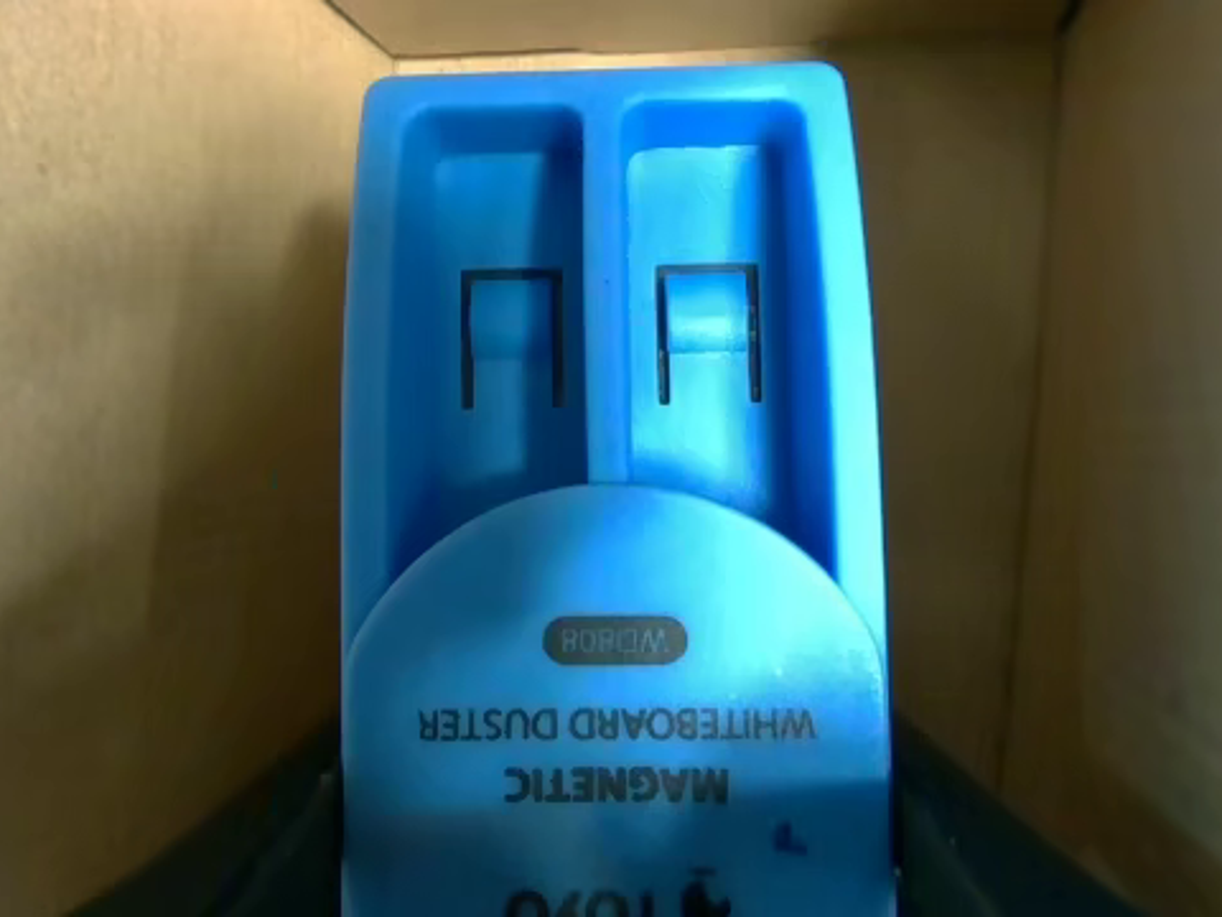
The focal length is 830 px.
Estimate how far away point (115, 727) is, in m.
0.111
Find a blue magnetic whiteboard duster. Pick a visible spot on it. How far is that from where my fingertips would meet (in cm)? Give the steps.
Where the fingertips would meet: pixel (601, 751), depth ≈ 9.5 cm
Blue magnetic whiteboard duster: pixel (617, 737), depth ≈ 7.3 cm
Forward = object depth − fingertip depth = 7.3 − 9.5 = -2.2 cm
Right of the fingertips ≈ 0.2 cm
Down from the fingertips ≈ -0.9 cm
Distance = √(forward² + right² + down²) = √((-2.2)² + 0.2² + (-0.9)²) = 2.4 cm
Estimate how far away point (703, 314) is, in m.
0.087
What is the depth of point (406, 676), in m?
0.074
